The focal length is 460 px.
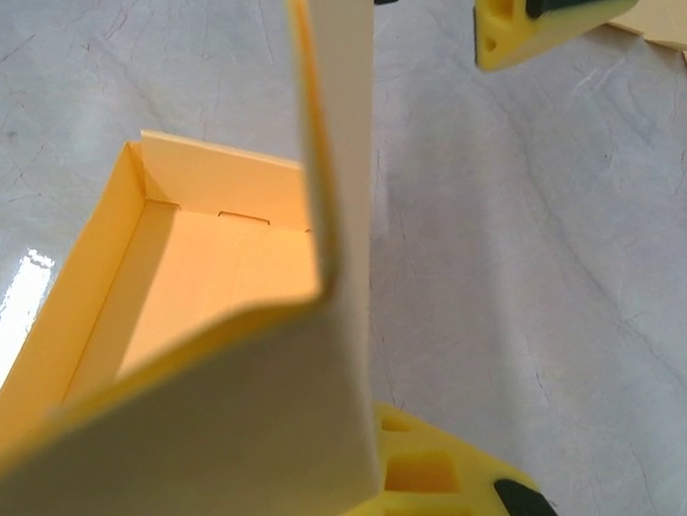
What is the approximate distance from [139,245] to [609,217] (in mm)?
286

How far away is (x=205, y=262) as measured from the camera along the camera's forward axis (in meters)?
0.218

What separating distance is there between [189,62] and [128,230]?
12.7cm

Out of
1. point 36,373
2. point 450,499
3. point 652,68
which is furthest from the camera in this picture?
point 652,68

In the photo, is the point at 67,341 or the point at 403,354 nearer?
the point at 67,341

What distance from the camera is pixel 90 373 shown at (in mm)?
181

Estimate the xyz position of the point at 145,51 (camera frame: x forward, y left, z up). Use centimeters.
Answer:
(27.1, 11.9, 12.4)

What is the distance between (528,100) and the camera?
0.335 metres

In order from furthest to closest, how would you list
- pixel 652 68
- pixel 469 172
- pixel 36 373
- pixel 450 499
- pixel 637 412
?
pixel 652 68 → pixel 469 172 → pixel 637 412 → pixel 36 373 → pixel 450 499

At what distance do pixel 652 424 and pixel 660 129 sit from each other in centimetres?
24.0

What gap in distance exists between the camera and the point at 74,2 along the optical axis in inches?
10.83

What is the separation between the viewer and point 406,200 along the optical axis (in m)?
0.267

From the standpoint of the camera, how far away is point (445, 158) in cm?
28.9

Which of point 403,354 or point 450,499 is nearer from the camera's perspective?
point 450,499

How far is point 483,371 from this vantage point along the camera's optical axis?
0.229 meters

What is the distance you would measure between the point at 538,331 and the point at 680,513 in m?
0.105

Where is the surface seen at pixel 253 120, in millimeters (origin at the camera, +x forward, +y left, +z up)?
(267, 53, 81)

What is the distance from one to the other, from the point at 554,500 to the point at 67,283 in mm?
228

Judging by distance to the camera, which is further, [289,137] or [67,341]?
[289,137]

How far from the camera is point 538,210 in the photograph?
287mm

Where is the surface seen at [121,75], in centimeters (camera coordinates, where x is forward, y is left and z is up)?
(25.9, 12.7, 10.4)

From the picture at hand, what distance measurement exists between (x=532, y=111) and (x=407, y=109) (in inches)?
3.93

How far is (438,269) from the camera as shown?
250mm
